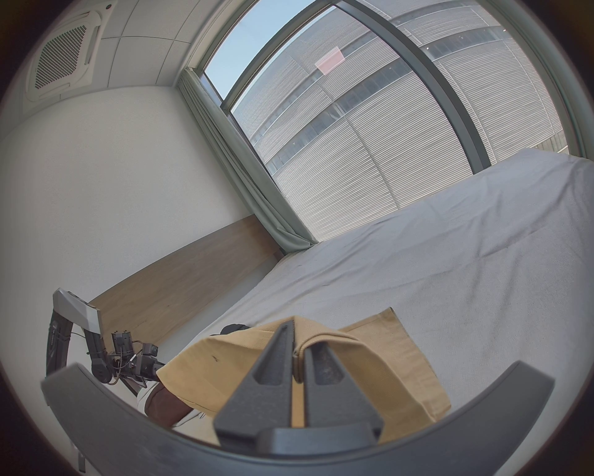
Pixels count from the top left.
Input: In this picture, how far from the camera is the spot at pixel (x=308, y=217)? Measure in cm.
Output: 130.7
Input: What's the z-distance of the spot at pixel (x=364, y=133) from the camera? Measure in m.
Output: 0.880
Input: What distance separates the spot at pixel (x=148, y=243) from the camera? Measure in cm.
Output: 76.3
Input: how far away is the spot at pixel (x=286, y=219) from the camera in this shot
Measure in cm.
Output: 127.6
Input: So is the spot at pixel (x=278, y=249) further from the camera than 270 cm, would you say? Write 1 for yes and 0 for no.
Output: 0
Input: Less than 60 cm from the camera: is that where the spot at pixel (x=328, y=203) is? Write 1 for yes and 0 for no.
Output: 0
